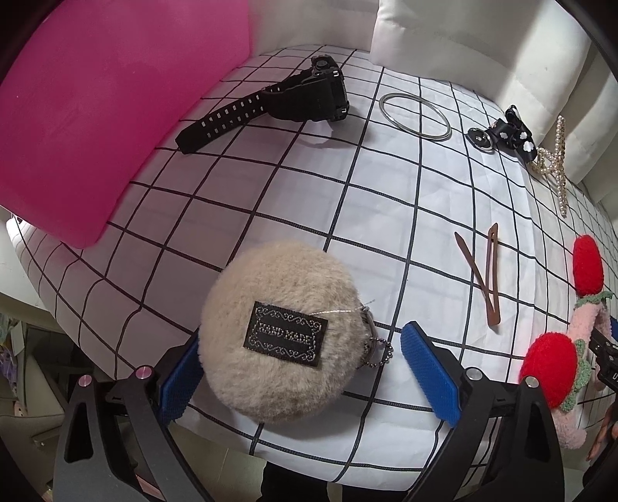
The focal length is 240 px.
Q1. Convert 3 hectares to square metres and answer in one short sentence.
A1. 3 hectares is 30,000 square metres.

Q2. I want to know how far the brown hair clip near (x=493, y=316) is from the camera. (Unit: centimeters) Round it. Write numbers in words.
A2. Eleven centimetres.

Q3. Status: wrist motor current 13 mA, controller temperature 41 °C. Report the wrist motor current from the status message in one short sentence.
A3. The wrist motor current is 13 mA.

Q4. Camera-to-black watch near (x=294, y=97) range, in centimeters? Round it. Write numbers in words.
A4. Thirteen centimetres.

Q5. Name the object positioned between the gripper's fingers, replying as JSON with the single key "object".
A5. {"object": "beige fluffy pom-pom"}

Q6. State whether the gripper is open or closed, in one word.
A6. Open

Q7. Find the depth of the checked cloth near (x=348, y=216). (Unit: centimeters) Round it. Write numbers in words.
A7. Fourteen centimetres.

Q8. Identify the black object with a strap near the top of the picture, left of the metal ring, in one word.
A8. Watch

